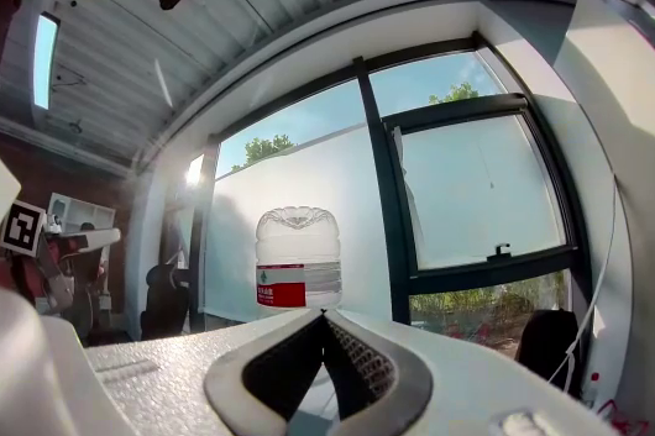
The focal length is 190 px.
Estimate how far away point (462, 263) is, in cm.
70.9
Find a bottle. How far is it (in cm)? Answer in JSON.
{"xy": [298, 245], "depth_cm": 43.6}
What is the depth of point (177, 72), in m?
1.220
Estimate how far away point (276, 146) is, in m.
1.394
